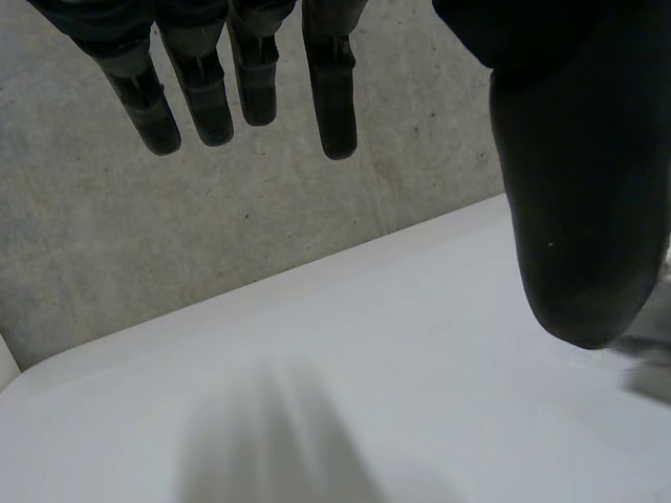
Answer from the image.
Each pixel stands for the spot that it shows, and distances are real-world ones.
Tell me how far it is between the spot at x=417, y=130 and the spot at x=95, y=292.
0.552 metres.
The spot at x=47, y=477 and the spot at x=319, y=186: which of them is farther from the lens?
The spot at x=319, y=186.
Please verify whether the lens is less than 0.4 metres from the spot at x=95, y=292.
Nope.
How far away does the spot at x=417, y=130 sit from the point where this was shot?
0.684 metres.
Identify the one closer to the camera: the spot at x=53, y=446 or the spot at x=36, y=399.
The spot at x=53, y=446.
